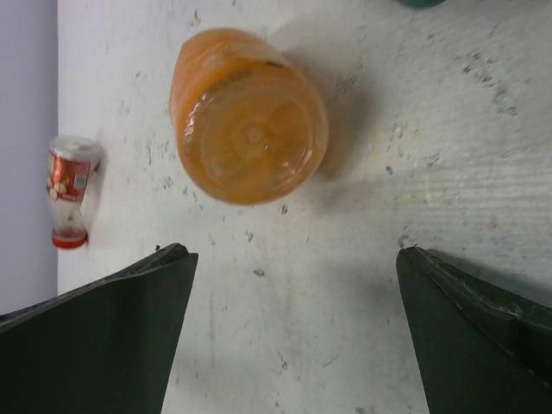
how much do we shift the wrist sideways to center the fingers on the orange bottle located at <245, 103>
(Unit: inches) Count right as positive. -0.7
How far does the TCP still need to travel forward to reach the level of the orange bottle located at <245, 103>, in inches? 1.5
